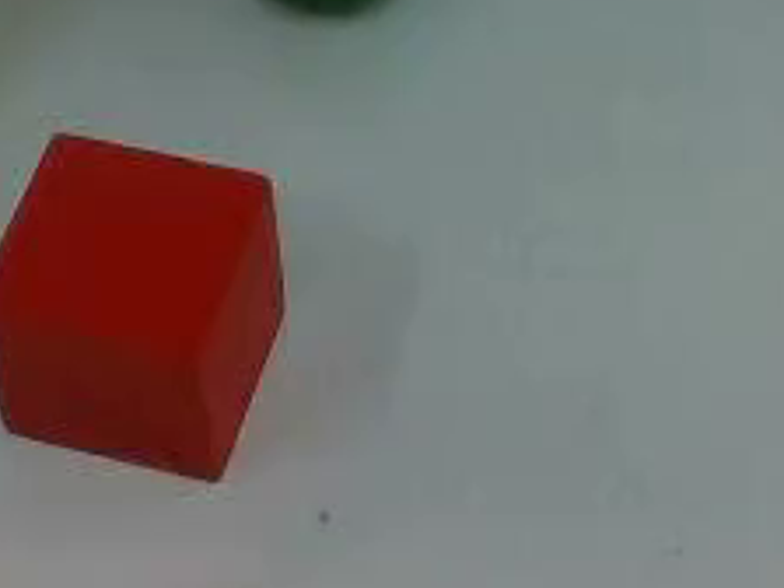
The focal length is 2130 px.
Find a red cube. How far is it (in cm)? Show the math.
Location: (131, 295)
Endpoints: (93, 449), (162, 156)
Size in pixels = √((162 - 93)² + (449 - 156)²) = 301 px
Physical size ≈ 6.4 cm
Distance = focal length × physical size / size in pixels = 2130 × 6.4 / 301 = 45.3 cm
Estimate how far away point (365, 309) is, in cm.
48.3
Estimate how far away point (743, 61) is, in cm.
53.0
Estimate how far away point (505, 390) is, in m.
0.469
